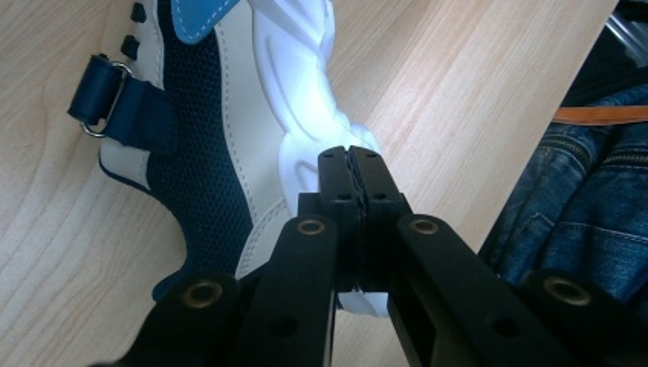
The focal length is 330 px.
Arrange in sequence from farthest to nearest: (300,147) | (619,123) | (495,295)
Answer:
(619,123)
(300,147)
(495,295)

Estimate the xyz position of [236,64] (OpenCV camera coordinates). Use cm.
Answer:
(-3.1, -4.2, 11.8)

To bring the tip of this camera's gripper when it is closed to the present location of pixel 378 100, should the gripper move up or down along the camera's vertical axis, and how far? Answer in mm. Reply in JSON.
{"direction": "up", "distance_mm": 57}

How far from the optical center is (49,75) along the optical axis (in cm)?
16.5

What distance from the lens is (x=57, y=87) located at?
16.5cm

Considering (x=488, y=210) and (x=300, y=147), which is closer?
(x=300, y=147)

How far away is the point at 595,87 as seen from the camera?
0.314 metres

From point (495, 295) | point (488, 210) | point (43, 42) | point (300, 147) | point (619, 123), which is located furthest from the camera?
point (619, 123)

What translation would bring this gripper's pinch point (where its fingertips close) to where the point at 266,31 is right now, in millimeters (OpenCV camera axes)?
(-30, -60, 4)

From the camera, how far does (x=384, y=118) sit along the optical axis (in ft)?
0.660

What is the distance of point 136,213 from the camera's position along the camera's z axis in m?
0.172

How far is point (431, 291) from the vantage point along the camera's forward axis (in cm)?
6.1

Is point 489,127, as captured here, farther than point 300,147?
Yes

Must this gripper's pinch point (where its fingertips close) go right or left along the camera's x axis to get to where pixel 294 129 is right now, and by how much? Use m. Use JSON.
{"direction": "left", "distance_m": 0.021}

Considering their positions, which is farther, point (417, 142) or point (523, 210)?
point (523, 210)

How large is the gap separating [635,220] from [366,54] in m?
0.194

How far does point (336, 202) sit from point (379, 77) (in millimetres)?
138

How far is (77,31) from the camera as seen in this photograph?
0.550 feet

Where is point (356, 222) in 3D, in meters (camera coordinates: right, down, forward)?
(0.009, 0.010, 0.086)

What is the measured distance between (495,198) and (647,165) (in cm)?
9.4

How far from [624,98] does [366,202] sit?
31.8 centimetres

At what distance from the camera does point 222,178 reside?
4.80 inches

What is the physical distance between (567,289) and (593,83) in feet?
1.160

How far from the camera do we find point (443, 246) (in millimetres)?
70

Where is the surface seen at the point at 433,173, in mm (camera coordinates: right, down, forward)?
(69, -6, 207)

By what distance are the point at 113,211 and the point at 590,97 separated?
40.1 centimetres

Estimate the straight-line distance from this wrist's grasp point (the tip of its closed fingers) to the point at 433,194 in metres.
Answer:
0.112
